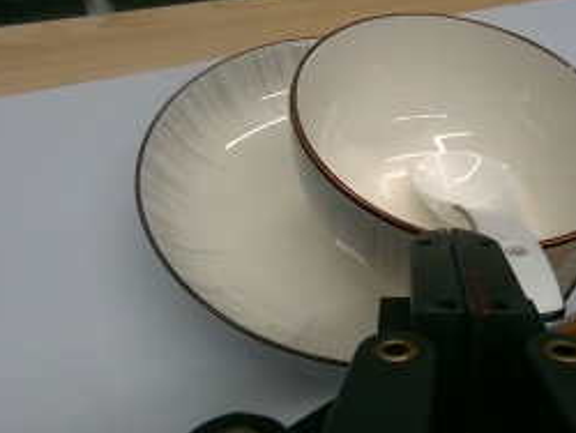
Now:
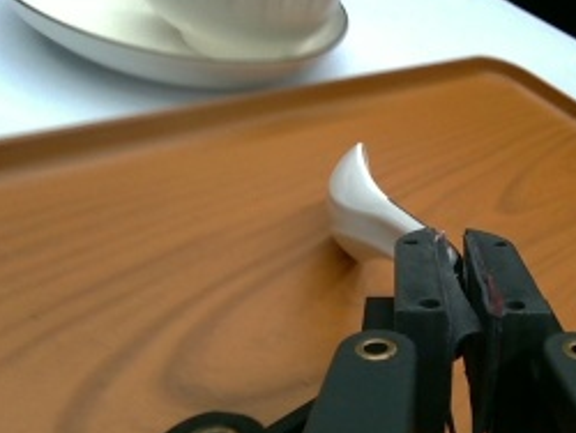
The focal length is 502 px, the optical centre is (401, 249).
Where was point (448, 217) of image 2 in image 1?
out of view
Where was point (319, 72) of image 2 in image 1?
hidden
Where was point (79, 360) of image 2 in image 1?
out of view
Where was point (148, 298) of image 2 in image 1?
out of view
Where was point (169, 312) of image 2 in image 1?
out of view
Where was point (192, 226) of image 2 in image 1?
out of view
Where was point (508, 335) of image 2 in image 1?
on the gripper
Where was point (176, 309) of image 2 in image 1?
out of view
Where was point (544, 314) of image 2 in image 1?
on the gripper
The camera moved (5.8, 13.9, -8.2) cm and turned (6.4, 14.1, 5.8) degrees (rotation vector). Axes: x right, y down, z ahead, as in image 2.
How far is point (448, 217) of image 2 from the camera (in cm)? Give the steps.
Match in image 1: out of view, so can't triangulate
Depth by eye ≈ 24.0 cm
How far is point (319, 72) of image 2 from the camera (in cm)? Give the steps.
Match in image 1: hidden, so can't triangulate
Depth by eye ≈ 31.2 cm
